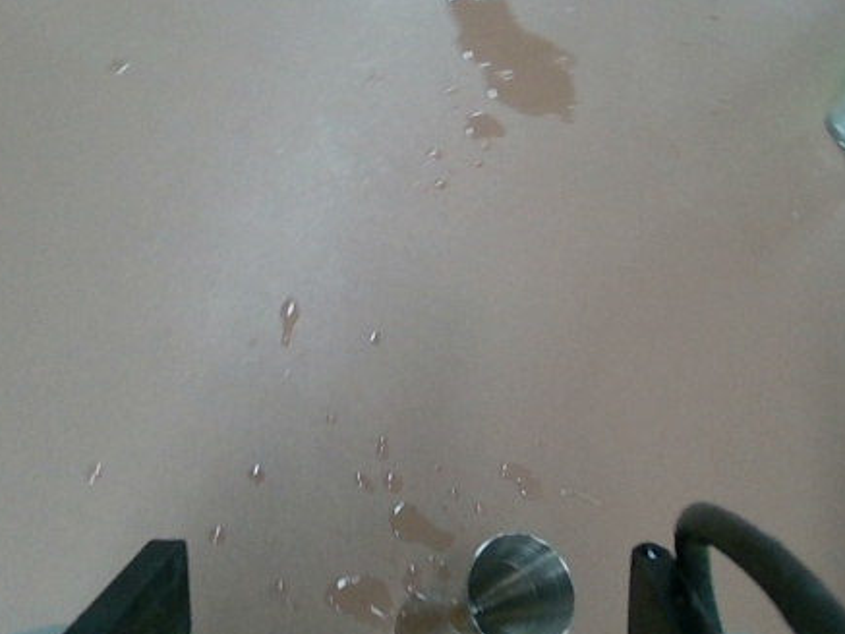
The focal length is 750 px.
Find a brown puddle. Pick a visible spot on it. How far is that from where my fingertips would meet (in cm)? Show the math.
Where the fingertips would meet: at (409, 583), depth ≈ 16.4 cm
Brown puddle: at (524, 68), depth ≈ 64.7 cm
Forward = object depth - fingertip depth = 64.7 - 16.4 = 48.3 cm
Right of the fingertips ≈ 7.0 cm
Down from the fingertips ≈ -26.2 cm
Total distance = √(forward² + right² + down²) = √(48.3² + 7.0² + (-26.2)²) = 55.4 cm
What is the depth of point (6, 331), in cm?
39.7
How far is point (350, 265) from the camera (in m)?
0.490
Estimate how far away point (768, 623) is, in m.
0.460
